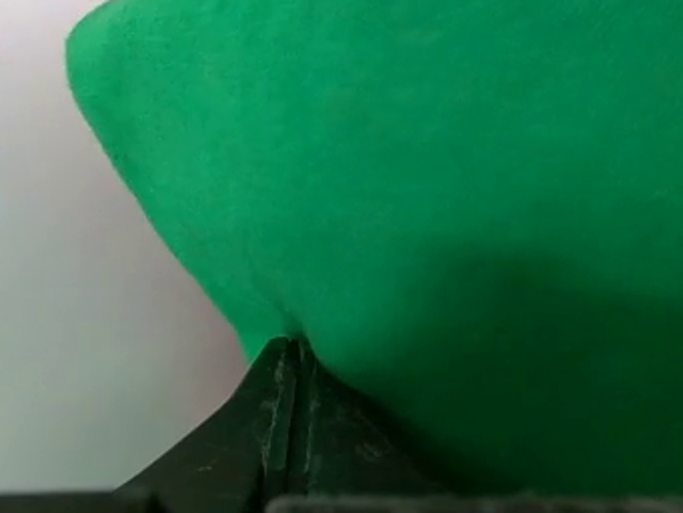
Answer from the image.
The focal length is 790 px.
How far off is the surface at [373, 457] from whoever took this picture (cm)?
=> Approximately 8.9 cm.
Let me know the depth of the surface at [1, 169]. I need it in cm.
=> Approximately 17.0 cm.
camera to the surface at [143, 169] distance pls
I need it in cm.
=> Approximately 12.8 cm.
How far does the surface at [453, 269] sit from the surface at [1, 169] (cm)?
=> Approximately 11.7 cm.
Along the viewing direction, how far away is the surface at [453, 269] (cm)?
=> Approximately 9.5 cm.
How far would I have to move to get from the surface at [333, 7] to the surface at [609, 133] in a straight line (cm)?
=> Approximately 3.7 cm.
